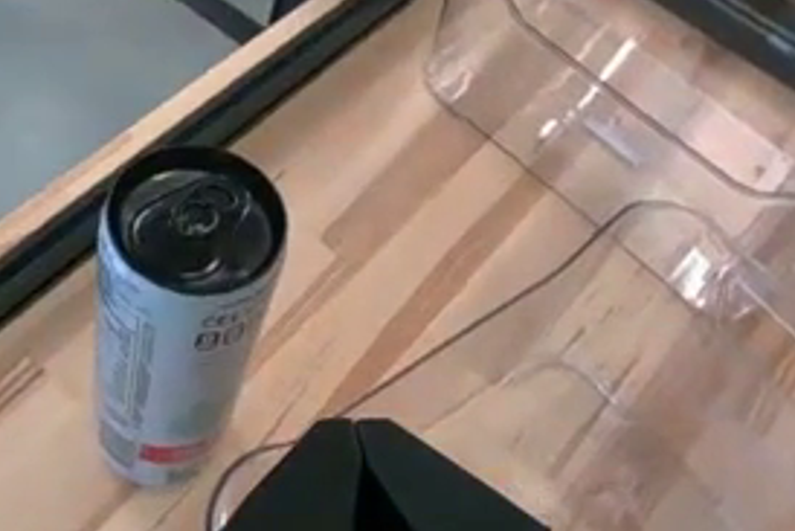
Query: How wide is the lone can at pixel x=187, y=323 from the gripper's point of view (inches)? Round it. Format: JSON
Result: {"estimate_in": 2}
